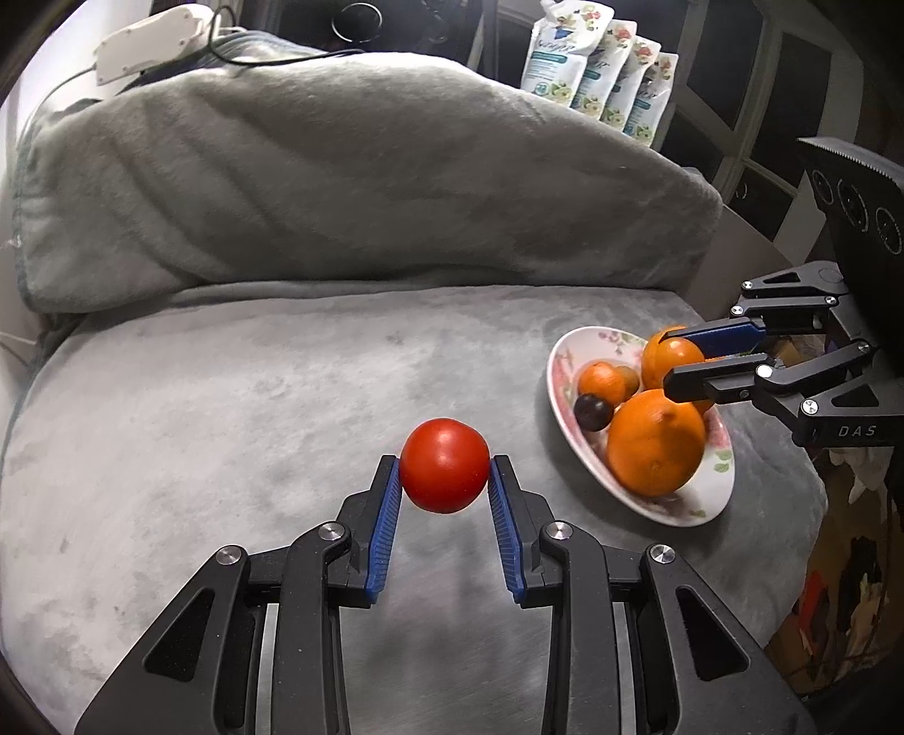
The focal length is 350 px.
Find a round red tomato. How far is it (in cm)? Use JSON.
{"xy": [444, 468], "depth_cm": 10.4}
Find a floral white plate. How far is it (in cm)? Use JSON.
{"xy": [695, 504], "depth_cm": 17.6}
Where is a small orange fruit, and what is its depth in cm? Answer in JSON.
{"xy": [657, 437], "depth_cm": 15.6}
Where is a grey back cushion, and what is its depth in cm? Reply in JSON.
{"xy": [368, 167], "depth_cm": 20.9}
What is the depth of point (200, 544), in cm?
12.6
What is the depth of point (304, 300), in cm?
26.4
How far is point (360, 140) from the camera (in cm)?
19.1
